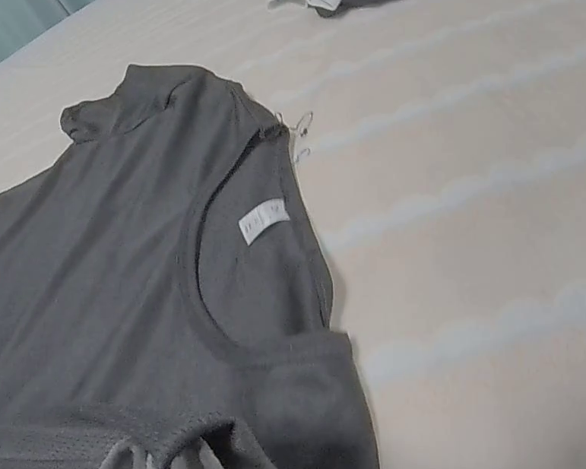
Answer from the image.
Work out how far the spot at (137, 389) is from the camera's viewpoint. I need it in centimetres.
19.2 centimeters
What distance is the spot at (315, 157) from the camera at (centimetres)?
27.0 centimeters
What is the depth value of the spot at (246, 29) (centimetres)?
44.5 centimeters
